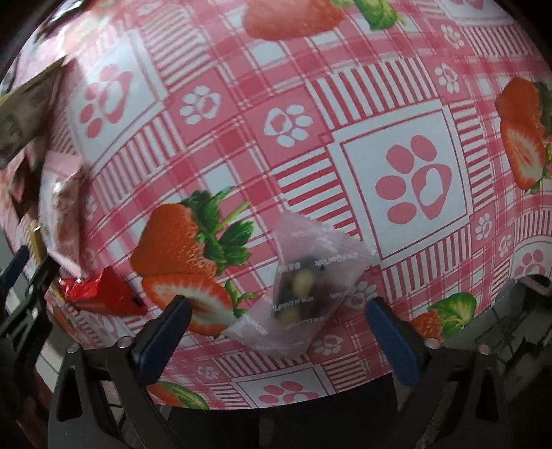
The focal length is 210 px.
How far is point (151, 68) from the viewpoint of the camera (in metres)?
0.077

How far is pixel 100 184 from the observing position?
3.89 inches

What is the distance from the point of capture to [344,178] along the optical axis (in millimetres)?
98
